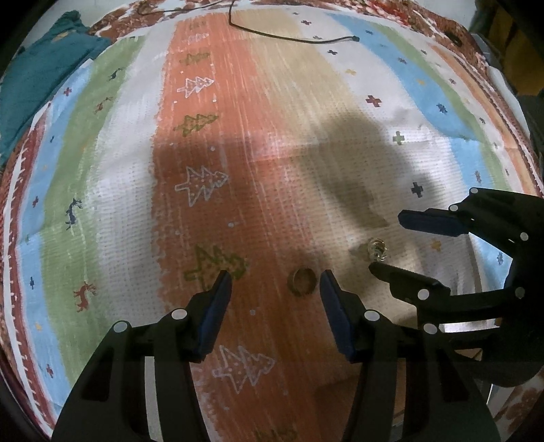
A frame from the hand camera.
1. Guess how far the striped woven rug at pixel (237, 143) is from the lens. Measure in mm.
~162 millimetres
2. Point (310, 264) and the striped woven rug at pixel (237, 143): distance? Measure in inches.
~4.4 inches
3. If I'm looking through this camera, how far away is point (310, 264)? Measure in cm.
~14.2 centimetres
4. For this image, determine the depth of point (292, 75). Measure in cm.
~19.2 centimetres
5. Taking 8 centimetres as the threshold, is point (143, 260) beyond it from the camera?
yes
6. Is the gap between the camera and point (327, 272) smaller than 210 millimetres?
yes
